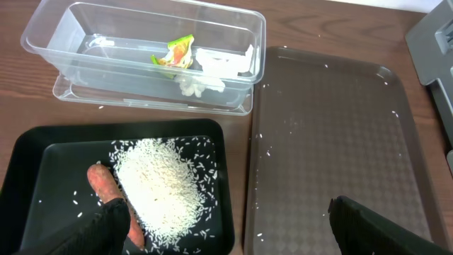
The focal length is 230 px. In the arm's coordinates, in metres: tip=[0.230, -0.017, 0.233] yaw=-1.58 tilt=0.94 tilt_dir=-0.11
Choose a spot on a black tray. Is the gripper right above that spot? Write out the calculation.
Black tray: at (57, 151)
Spot straight below the gripper: (202, 233)
Gap right in the image ≈ -0.218 m
Gap up in the image ≈ 0.106 m
Image right, in the arm's axes = (cos(yaw), sin(yaw)) = (cos(-1.58), sin(-1.58)) = (-0.009, -1.000)
Image up, in the arm's axes = (-sin(yaw), cos(yaw)) = (1.000, -0.009)
Move = gap right * image right + gap up * image up = -0.218 * (-0.009, -1.000) + 0.106 * (1.000, -0.009) = (0.108, 0.217) m
Goal = tip + move = (0.230, -0.017) + (0.108, 0.217) = (0.338, 0.200) m
Length of the move = sqrt(0.108^2 + 0.217^2) = 0.242 m
Lined up (within 0.02 m)? 0.242 >= 0.02, so no
